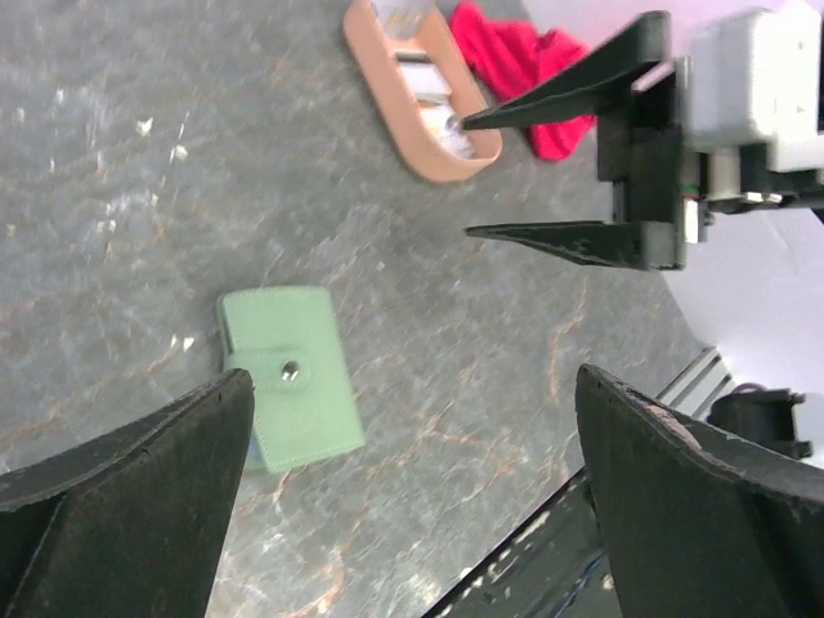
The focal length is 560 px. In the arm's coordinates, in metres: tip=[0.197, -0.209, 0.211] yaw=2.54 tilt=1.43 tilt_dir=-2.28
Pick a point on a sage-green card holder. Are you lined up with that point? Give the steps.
Sage-green card holder: at (280, 327)
Going straight down, the gripper lands at: (189, 496)
Error right in the image ≈ 0.026 m
Error up in the image ≈ 0.094 m
Image right, in the arm's axes = (cos(yaw), sin(yaw)) = (cos(2.54), sin(2.54)) = (-0.824, 0.566)
Image up, in the arm's axes = (-sin(yaw), cos(yaw)) = (-0.566, -0.824)
Move = error right × image right + error up × image up = 0.026 × (-0.824, 0.566) + 0.094 × (-0.566, -0.824) = (-0.075, -0.063) m
New position = tip + move = (0.197, -0.209) + (-0.075, -0.063) = (0.122, -0.272) m
Length of the move = √((-0.075)² + (-0.063)²) = 0.098 m
Lined up (within 0.02 m)? 0.098 ≥ 0.02, so no
